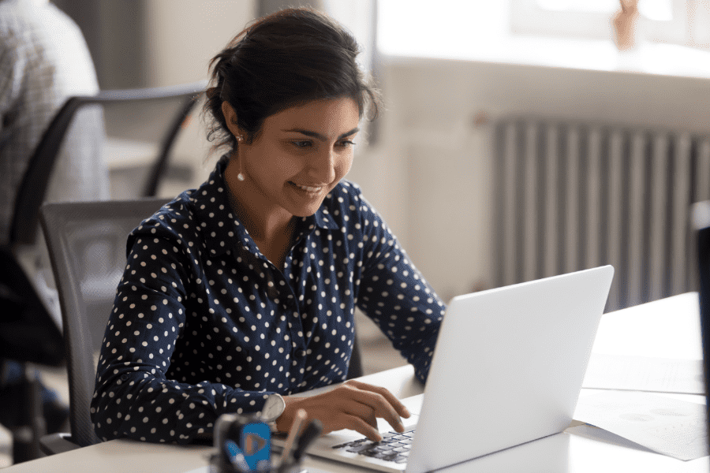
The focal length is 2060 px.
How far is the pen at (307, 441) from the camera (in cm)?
186.7
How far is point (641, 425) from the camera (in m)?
2.259
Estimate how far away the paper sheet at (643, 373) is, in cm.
242.2
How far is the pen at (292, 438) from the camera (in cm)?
190.5
